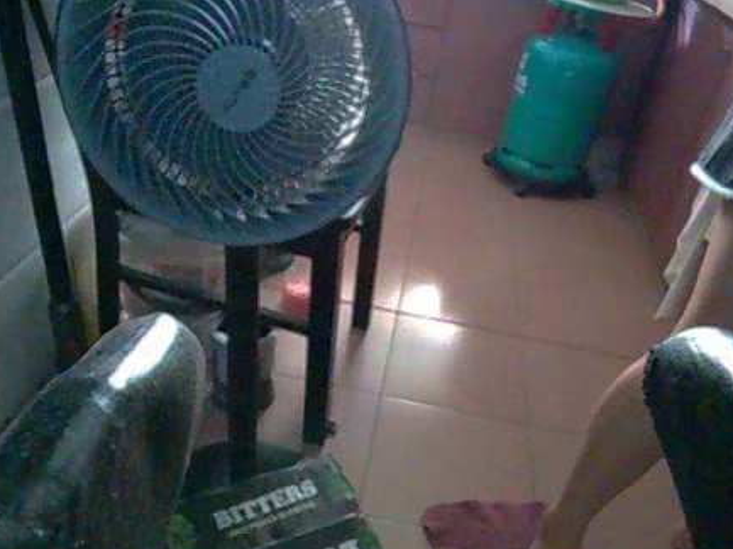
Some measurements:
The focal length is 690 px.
How much distance lies between the surface at (281, 399) and the surface at (730, 522), point to point?

1073 millimetres

The surface at (530, 441) is how far from the camera?

1098 millimetres

I need to know if the surface at (730, 522) is closer than 100 millimetres to the camera. (Y/N)

Y

How do the surface at (151, 124) and the surface at (469, 487) compare, which is closer to the camera?

the surface at (151, 124)

Compute the norm of the vector from the surface at (530, 441) to the surface at (241, 224).

747 millimetres

